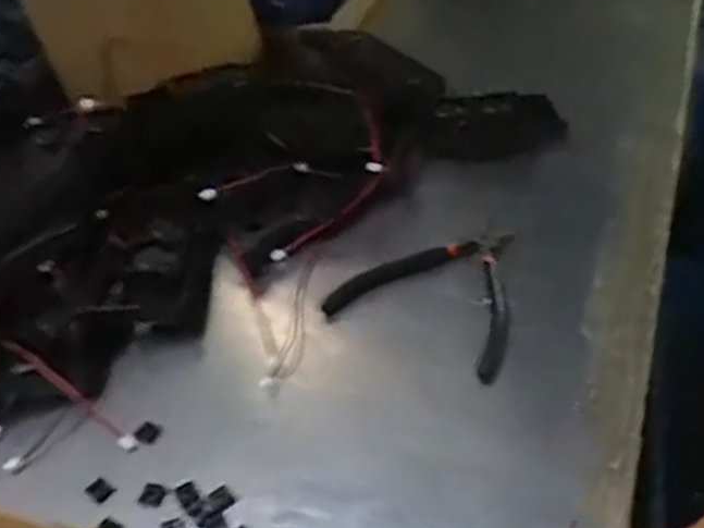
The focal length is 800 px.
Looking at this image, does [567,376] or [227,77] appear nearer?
[567,376]

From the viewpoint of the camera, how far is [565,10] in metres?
1.018

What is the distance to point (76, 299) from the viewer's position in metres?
0.569

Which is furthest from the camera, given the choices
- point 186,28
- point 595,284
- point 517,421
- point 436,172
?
point 186,28

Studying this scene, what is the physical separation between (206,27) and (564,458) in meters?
0.534

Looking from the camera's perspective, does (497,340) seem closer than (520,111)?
Yes

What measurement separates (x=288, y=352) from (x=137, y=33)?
0.352 metres

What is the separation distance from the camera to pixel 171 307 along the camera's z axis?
58.1cm

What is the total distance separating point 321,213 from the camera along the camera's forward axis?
2.067 ft

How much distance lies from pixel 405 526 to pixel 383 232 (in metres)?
0.265

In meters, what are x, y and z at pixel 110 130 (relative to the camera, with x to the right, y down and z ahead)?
(-0.195, -0.109, 0.687)

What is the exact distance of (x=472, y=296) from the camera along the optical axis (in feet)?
1.771

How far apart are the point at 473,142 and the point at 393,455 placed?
0.988ft

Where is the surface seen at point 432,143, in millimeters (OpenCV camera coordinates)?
(68, -100, 669)

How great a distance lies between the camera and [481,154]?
0.661 meters

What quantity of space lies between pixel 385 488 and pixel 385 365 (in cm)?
9.1

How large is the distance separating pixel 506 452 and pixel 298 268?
0.232m

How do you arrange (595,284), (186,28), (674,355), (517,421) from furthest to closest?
(674,355)
(186,28)
(595,284)
(517,421)

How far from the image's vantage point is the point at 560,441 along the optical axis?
45.1 centimetres

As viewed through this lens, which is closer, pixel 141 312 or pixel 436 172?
pixel 141 312

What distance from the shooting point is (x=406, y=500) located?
439 mm

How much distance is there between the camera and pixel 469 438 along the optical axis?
0.464 meters

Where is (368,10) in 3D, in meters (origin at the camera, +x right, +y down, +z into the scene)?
(0.022, -0.310, 0.998)
